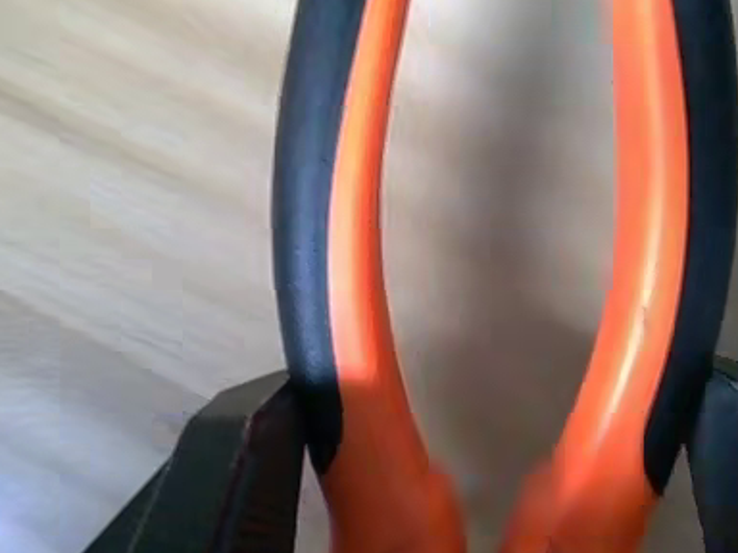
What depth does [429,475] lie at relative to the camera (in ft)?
0.28

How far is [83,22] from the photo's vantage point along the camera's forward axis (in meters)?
0.14

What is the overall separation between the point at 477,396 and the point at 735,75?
0.06m

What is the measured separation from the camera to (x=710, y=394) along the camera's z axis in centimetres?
8.2

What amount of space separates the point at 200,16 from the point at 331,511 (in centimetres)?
9.6

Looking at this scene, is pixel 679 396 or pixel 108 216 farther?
pixel 108 216

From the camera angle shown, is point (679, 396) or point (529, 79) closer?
point (679, 396)

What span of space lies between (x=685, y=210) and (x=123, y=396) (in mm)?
94

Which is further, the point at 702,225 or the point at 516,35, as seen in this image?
the point at 516,35

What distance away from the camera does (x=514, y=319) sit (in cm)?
12.0

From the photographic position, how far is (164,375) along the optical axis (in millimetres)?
128

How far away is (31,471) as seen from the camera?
5.05 inches

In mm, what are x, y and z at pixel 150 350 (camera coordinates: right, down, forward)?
(-36, 13, 130)

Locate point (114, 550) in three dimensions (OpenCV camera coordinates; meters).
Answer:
(-0.021, 0.023, 0.064)

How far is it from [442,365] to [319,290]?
44 mm

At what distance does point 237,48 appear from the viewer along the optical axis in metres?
0.14

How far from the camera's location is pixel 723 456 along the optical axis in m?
0.08

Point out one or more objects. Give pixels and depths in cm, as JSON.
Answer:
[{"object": "orange-and-black-handled pliers", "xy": [631, 321], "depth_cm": 7.9}]
